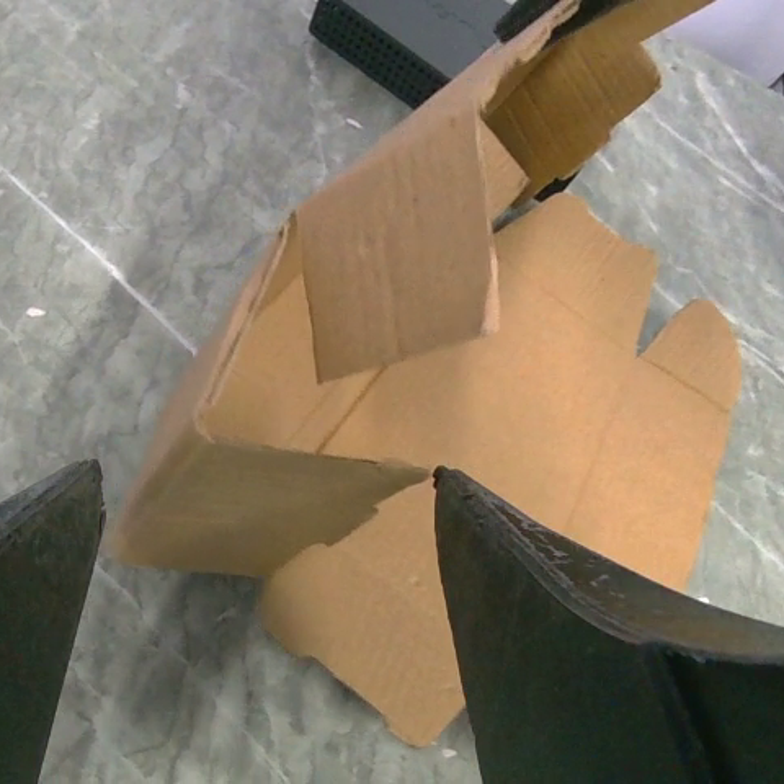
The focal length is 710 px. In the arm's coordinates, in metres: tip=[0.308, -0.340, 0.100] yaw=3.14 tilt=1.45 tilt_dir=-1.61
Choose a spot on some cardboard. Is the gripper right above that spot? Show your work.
Cardboard: at (425, 342)
Spot straight below the gripper: (259, 492)
Gap right in the image ≈ 0.016 m
Gap up in the image ≈ 0.007 m
Image right, in the arm's axes = (cos(yaw), sin(yaw)) = (cos(3.14), sin(3.14)) = (-1.000, 0.002)
Image up, in the arm's axes = (-sin(yaw), cos(yaw)) = (-0.002, -1.000)
Move = gap right * image right + gap up * image up = 0.016 * (-1.000, 0.002) + 0.007 * (-0.002, -1.000) = (-0.016, -0.007) m
Goal = tip + move = (0.308, -0.340) + (-0.016, -0.007) = (0.292, -0.347) m
Distance to move = sqrt((-0.016)^2 + (-0.007)^2) = 0.017 m
Lined up (within 0.02 m)? 0.017 < 0.02, so yes
